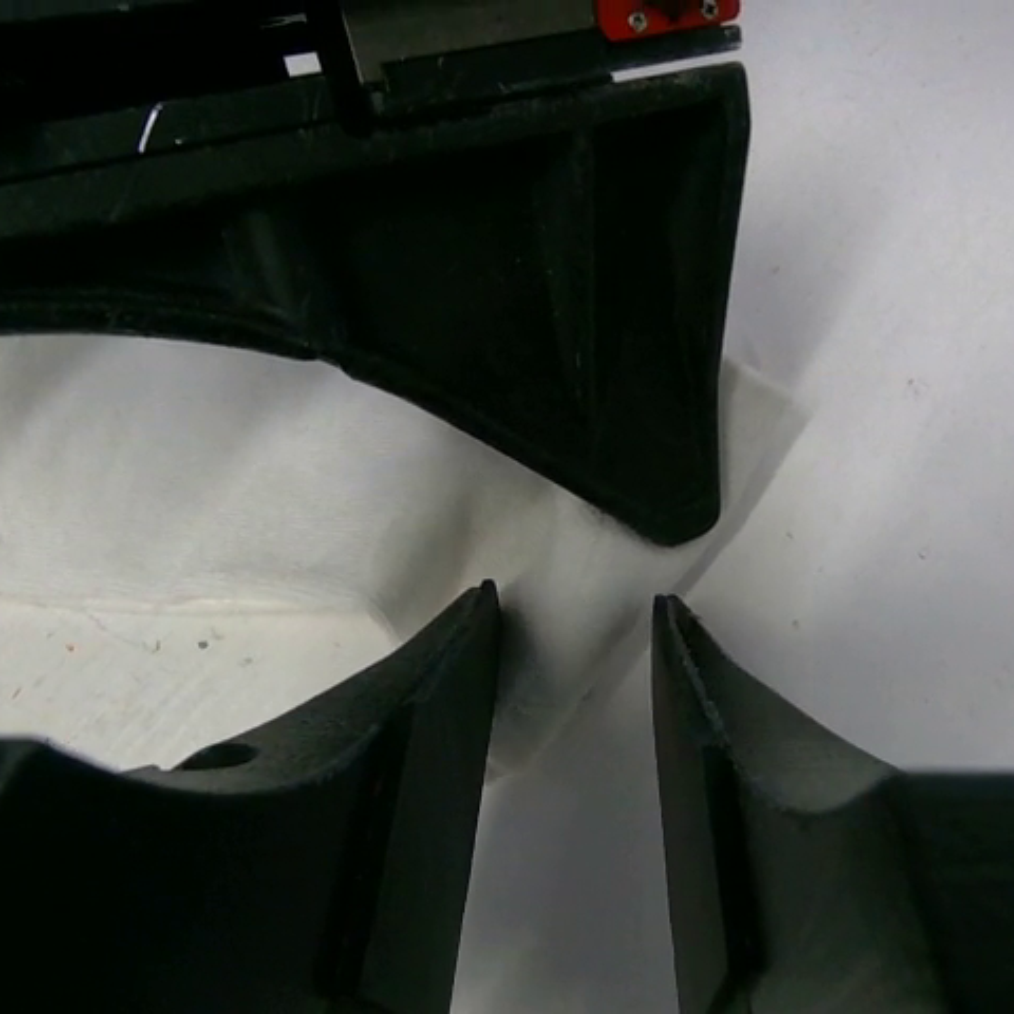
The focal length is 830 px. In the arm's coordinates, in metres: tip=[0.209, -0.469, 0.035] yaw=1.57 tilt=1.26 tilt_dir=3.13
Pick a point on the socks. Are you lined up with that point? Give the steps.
Socks: pixel (252, 478)
Spot straight below the gripper: (576, 635)
Offset right in the picture ≈ -0.071 m
Offset up in the picture ≈ 0.033 m
Picture right, in the arm's axes = (cos(yaw), sin(yaw)) = (cos(1.57), sin(1.57)) = (0.001, 1.000)
Picture up, in the arm's axes = (-sin(yaw), cos(yaw)) = (-1.000, 0.001)
Move = offset right × picture right + offset up × picture up = -0.071 × (0.001, 1.000) + 0.033 × (-1.000, 0.001) = (-0.033, -0.071) m
Target = tip + move = (0.209, -0.469) + (-0.033, -0.071) = (0.176, -0.540) m
Length of the move = √((-0.033)² + (-0.071)²) = 0.078 m
Lined up (within 0.02 m)? 0.078 ≥ 0.02, so no
